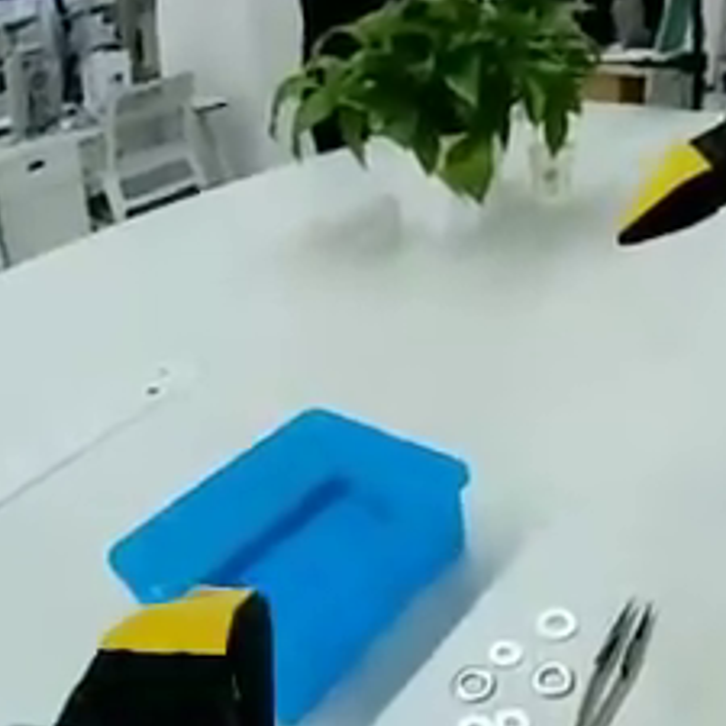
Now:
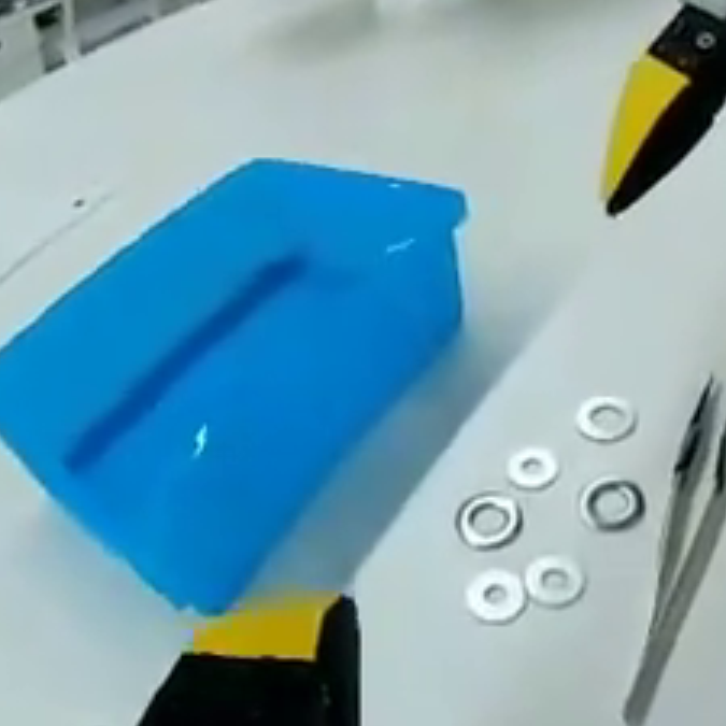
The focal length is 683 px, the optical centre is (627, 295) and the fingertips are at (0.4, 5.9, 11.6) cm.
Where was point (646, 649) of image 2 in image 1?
out of view
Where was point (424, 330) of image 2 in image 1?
[435, 551]
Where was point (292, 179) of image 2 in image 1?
[339, 430]
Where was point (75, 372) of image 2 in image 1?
[184, 552]
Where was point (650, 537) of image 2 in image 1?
[574, 703]
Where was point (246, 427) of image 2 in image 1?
[307, 601]
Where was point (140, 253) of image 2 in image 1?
[231, 474]
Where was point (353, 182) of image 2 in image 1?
[385, 441]
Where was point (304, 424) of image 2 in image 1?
[356, 616]
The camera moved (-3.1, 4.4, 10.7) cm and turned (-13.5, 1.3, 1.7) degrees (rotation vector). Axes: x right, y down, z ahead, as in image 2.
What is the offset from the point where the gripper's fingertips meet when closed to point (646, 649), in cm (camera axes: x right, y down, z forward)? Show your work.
Same point in image 1: out of view, so can't triangulate
Depth ≈ 15.6 cm
Right of the camera ≈ 0.5 cm
Down from the camera ≈ 9.0 cm
From the fingertips = (right, down, depth) - fingertips = (0.5, 9.0, 15.6) - (0.4, 5.9, 11.6) = (0.1, 3.1, 4.0) cm
Between the fingers? no
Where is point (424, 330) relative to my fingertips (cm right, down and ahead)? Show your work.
Same point in image 1: (435, 551)
Lens distortion: too large to triangulate
Depth ≈ 23.4 cm
Right of the camera ≈ -7.2 cm
Down from the camera ≈ 1.3 cm
From the fingertips = (right, down, depth) - fingertips = (-7.2, 1.3, 23.4) - (0.4, 5.9, 11.6) = (-7.6, -4.6, 11.8) cm
Between the fingers? no
